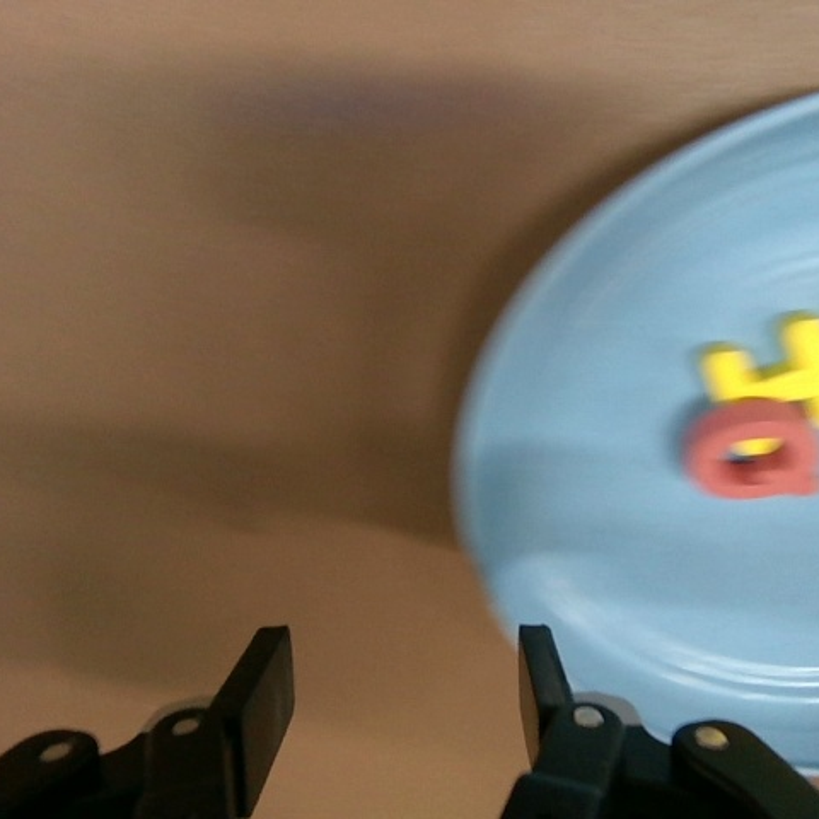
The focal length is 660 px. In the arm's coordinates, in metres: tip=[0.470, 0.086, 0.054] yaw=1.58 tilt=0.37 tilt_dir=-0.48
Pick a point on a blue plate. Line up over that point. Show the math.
Blue plate: pixel (615, 563)
Spot straight below the gripper: (443, 522)
Offset right in the picture: about 0.055 m
Offset up in the picture: about -0.008 m
Picture right, in the arm's axes = (cos(yaw), sin(yaw)) = (cos(1.58), sin(1.58)) = (-0.009, 1.000)
Picture up, in the arm's axes = (-sin(yaw), cos(yaw)) = (-1.000, -0.009)
Move = offset right * picture right + offset up * picture up = 0.055 * (-0.009, 1.000) + (-0.008) * (-1.000, -0.009) = (0.008, 0.055) m
Target = tip + move = (0.470, 0.086) + (0.008, 0.055) = (0.478, 0.141) m
Length of the move = sqrt(0.008^2 + 0.055^2) = 0.056 m
Lined up to begin with (within 0.02 m)? 0.056 >= 0.02, so no
